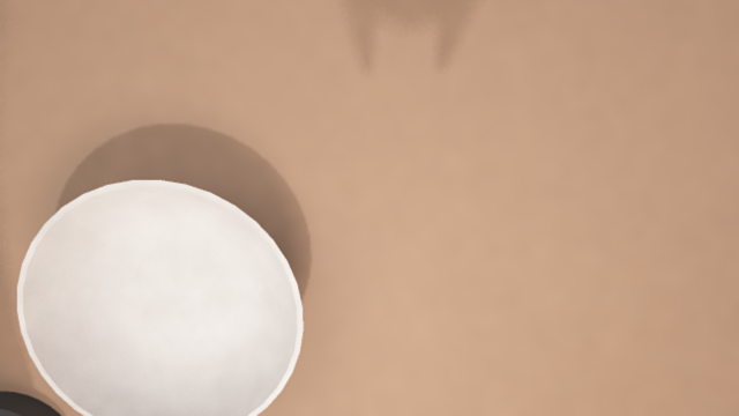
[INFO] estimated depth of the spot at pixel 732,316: 13 inches
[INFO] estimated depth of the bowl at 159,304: 12 inches
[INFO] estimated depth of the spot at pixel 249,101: 11 inches
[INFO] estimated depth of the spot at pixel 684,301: 13 inches
